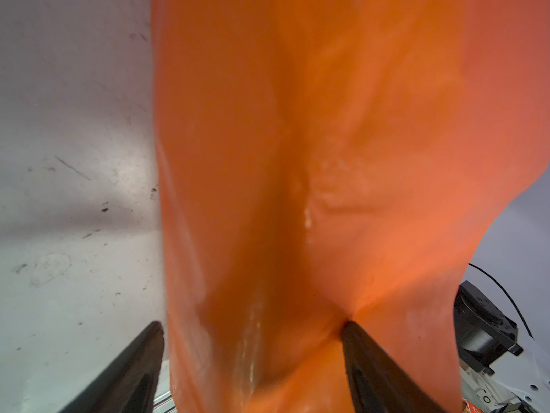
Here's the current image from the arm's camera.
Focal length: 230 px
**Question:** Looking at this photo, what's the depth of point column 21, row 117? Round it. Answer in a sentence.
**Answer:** Point column 21, row 117 appears at a camera distance of 7 centimeters.

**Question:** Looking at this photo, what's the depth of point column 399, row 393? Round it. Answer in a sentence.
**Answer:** Point column 399, row 393 appears at a camera distance of 6 centimeters.

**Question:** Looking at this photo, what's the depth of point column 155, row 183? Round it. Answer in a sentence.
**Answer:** Point column 155, row 183 appears at a camera distance of 10 centimeters.

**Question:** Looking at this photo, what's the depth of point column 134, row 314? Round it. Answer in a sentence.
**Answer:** Point column 134, row 314 appears at a camera distance of 14 centimeters.

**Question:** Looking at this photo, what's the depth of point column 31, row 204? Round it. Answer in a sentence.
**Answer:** Point column 31, row 204 appears at a camera distance of 8 centimeters.

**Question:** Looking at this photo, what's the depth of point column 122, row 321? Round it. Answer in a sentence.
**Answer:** Point column 122, row 321 appears at a camera distance of 13 centimeters.

